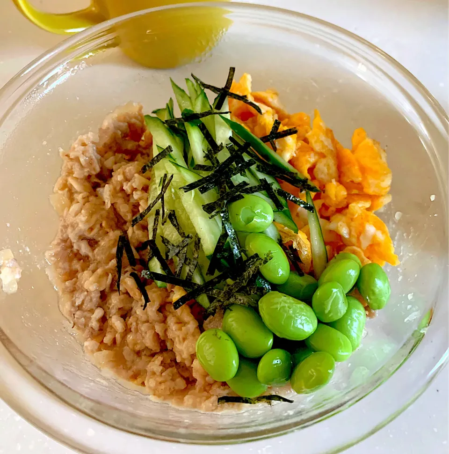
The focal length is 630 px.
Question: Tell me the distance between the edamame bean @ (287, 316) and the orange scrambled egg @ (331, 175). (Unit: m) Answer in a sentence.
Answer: The distance is about 0.06 m.

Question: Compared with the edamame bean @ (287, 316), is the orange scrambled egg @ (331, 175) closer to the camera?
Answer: no

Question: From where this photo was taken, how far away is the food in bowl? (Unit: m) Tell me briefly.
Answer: Estimated at 0.18 m.

